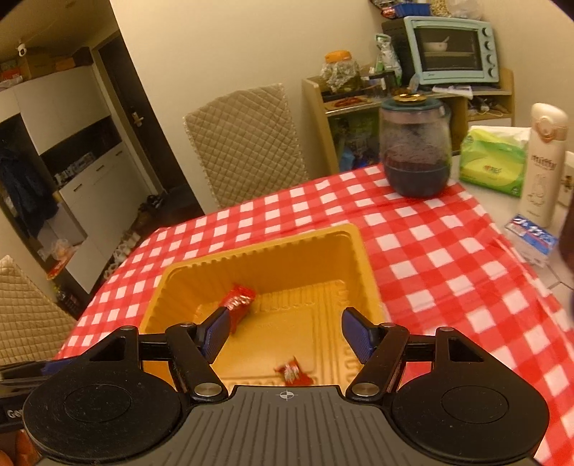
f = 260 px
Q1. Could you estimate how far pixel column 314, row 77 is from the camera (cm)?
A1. approx. 101.8cm

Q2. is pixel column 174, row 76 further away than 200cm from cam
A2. no

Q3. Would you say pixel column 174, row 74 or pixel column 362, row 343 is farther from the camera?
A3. pixel column 174, row 74

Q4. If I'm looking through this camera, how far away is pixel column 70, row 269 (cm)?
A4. approx. 159.1cm

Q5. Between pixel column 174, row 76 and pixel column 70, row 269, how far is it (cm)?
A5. approx. 162.9cm

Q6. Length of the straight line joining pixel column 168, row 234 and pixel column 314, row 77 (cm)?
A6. approx. 93.8cm

